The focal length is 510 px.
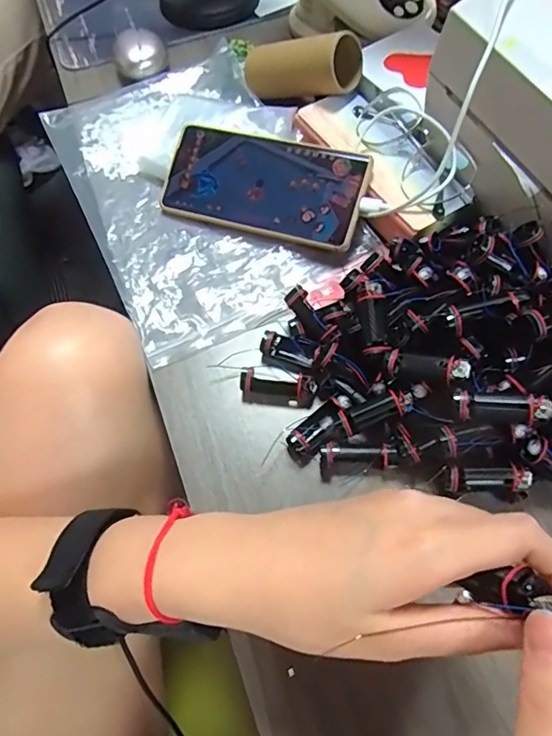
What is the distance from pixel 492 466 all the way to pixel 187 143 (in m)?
0.341

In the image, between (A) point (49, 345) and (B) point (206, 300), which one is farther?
(B) point (206, 300)

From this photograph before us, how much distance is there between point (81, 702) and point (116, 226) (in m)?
0.364

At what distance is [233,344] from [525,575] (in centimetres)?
23.8

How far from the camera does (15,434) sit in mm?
310

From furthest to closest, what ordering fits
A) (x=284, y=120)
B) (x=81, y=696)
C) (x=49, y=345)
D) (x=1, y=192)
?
(x=1, y=192) → (x=284, y=120) → (x=81, y=696) → (x=49, y=345)

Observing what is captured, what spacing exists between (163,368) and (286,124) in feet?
0.757

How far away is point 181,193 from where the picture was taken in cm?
42.3

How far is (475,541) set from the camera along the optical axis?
7.58 inches

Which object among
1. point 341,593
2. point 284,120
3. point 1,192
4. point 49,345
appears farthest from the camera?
point 1,192

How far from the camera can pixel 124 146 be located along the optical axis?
466 millimetres

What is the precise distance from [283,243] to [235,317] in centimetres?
7.5

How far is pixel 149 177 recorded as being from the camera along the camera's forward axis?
1.452 ft

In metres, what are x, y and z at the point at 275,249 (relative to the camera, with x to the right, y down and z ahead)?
(0.000, -0.094, 0.404)

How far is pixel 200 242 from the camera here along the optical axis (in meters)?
0.412

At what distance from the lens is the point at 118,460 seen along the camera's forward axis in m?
0.328

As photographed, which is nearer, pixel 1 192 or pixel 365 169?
pixel 365 169

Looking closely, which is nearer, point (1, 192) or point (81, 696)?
point (81, 696)

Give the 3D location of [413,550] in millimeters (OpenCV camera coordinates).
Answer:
(51, 68, 191)

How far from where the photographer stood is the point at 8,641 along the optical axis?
0.926 feet

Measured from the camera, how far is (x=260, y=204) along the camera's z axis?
40.3cm

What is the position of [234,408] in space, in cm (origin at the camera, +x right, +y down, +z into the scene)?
(-2.8, 2.7, 35.2)

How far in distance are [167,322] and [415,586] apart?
25.8 centimetres
